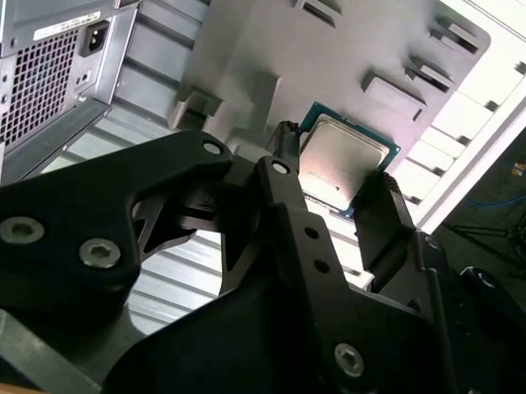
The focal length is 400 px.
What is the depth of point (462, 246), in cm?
149.3
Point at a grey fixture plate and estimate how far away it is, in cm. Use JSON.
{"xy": [386, 23], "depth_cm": 31.7}
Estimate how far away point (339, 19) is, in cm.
31.2
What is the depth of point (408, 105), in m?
0.345
